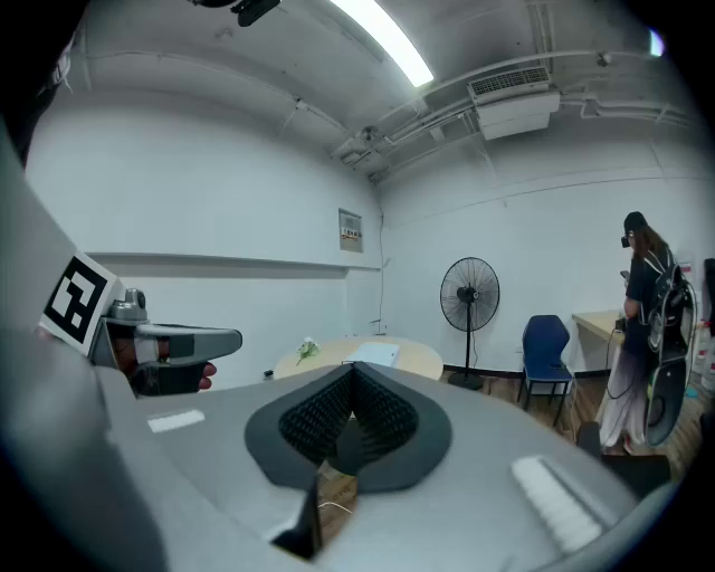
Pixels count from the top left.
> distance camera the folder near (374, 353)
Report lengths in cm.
roughly 92.6 cm
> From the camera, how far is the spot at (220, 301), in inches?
roughly 46.1 in
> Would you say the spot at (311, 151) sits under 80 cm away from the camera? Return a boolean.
false
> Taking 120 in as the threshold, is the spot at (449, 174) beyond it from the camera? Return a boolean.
false
